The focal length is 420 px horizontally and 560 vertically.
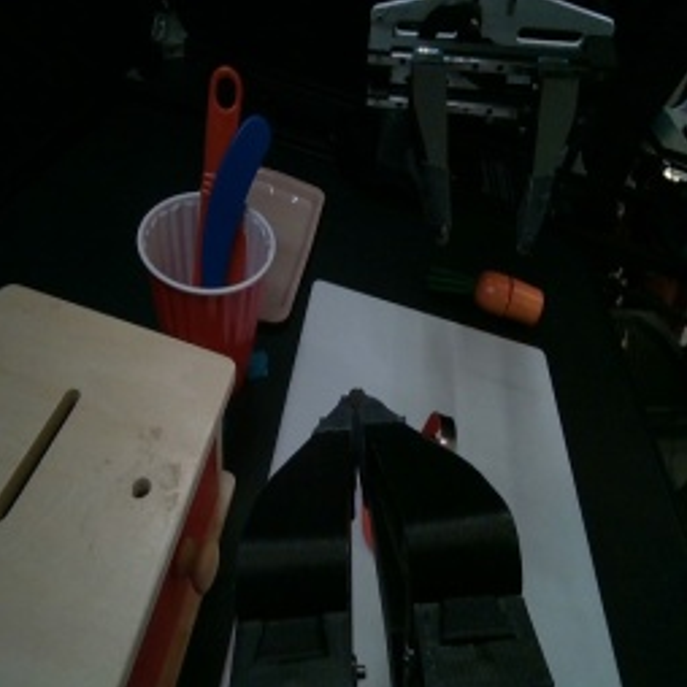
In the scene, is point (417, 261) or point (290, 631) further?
point (417, 261)

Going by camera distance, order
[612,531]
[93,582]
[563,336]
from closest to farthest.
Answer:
[93,582]
[612,531]
[563,336]

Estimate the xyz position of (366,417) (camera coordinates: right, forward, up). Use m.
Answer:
(0.007, 0.120, -0.016)

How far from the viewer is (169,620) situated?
24.2cm

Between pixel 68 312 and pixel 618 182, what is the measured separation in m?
0.847

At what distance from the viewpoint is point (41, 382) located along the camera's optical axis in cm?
22.6

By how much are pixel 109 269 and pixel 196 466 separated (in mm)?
297

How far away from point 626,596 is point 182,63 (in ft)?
2.736

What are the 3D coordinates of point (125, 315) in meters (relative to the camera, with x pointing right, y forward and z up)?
(-0.211, 0.408, 0.021)

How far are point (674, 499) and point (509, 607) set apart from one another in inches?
17.73

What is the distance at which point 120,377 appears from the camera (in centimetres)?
23.7

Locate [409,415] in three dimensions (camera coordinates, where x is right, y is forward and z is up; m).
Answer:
(0.063, 0.404, -0.051)

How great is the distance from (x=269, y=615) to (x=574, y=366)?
19.81 inches

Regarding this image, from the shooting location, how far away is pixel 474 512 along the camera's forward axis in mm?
76

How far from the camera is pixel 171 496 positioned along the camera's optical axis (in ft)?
0.674

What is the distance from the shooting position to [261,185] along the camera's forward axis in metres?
0.572

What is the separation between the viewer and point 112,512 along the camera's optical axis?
19.5 cm

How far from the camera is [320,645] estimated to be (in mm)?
68

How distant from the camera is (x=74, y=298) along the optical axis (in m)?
0.407

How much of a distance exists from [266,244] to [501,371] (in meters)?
0.277

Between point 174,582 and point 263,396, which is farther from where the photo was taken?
point 263,396

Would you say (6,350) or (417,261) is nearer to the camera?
(6,350)

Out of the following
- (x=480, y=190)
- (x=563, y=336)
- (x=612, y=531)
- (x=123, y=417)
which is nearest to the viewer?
(x=123, y=417)
